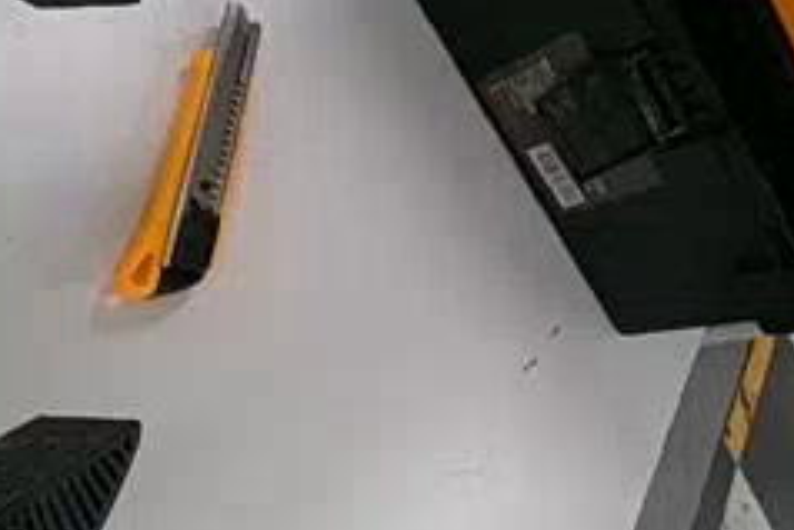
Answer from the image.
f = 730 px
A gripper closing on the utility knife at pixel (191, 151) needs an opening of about 0.029 m.
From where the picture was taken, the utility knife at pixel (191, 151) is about 0.306 m away.
